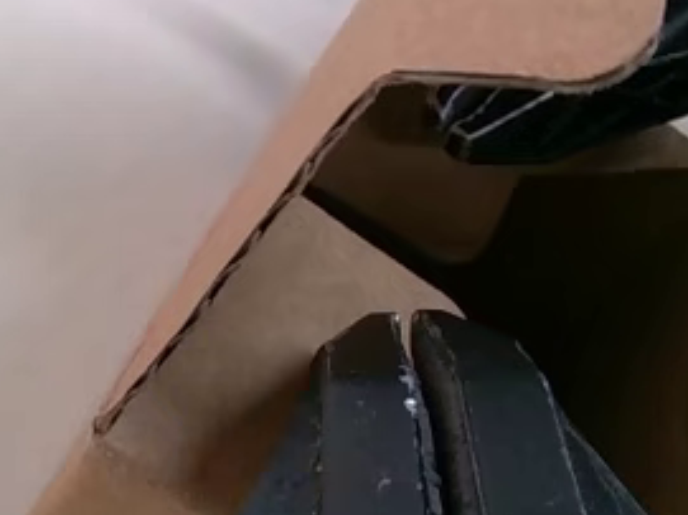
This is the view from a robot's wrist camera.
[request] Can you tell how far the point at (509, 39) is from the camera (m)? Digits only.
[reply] 0.079
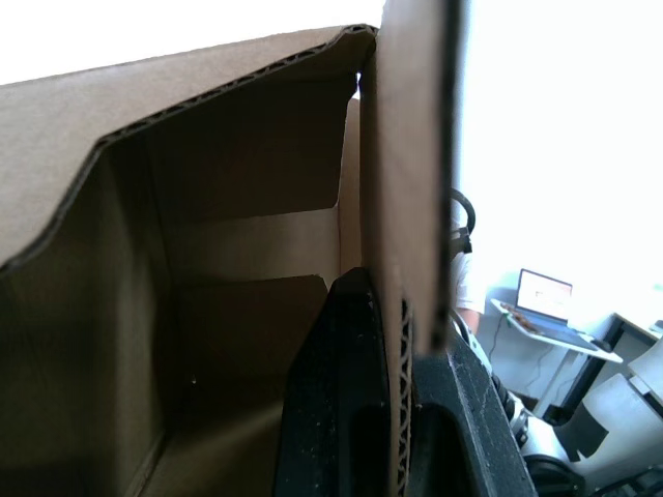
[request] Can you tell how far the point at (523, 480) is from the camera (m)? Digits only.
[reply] 0.056
